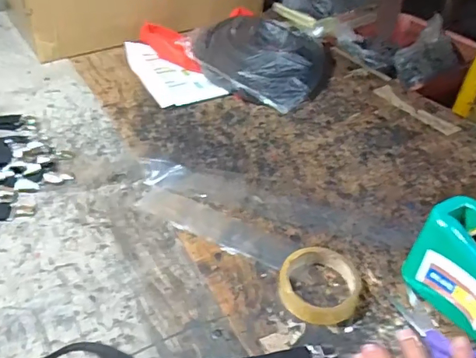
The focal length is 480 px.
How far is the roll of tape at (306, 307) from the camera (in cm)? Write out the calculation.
Edges: (277, 286), (362, 286)
Physical size ≈ 9.9 cm
Size in the image = 362 − 277 = 85 px
Distance from the camera = focal length × physical size / size in the image = 480 × 9.9 / 85 = 55.9 cm
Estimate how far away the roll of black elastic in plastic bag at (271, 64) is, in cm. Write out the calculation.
Edges: (197, 33), (325, 86)
Physical size ≈ 27.5 cm
Size in the image = √((325 − 197)² + (86 − 33)²) = 139 px
Distance from the camera = focal length × physical size / size in the image = 480 × 27.5 / 139 = 95.0 cm
